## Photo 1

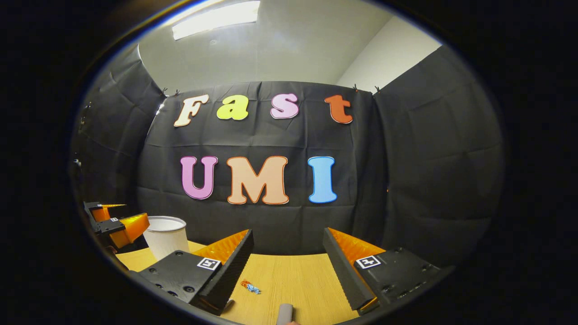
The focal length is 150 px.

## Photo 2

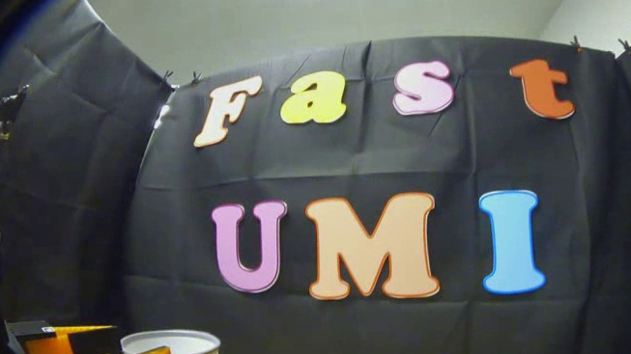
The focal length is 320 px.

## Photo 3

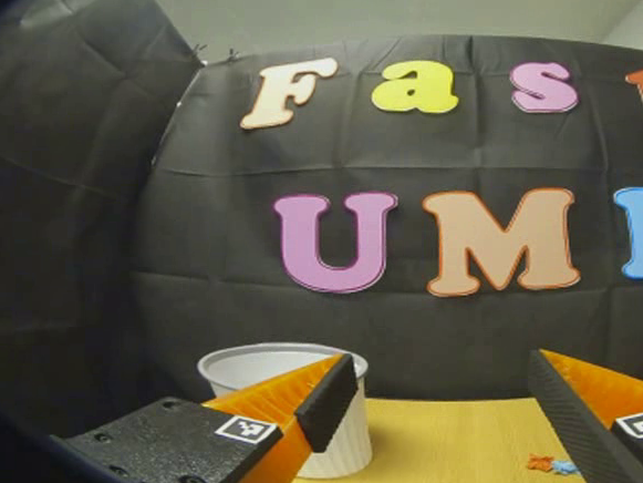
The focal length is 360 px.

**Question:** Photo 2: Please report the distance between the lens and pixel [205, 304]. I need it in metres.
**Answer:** 0.727 metres

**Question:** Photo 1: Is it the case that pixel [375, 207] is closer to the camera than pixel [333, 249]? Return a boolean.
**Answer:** false

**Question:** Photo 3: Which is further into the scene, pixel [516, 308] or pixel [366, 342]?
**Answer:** pixel [366, 342]

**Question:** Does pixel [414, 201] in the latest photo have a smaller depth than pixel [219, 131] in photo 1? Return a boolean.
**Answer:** true

